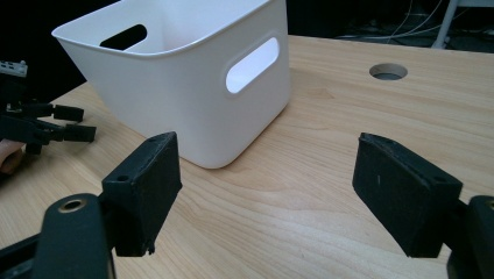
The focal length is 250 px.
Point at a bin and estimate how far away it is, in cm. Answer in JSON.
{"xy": [181, 61], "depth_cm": 19.0}
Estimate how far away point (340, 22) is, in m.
1.840
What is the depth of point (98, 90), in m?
0.326
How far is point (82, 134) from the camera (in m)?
0.365
